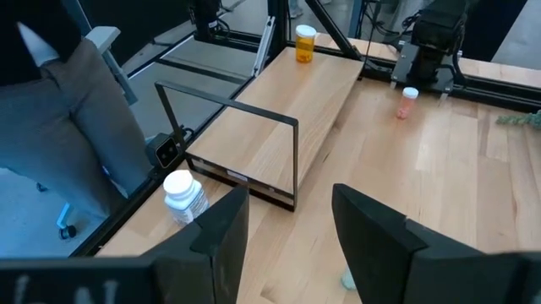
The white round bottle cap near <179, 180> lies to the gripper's left.
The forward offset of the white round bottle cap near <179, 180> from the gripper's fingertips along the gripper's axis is 23.3 cm.
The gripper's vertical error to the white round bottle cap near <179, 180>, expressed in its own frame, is 11.1 cm down.
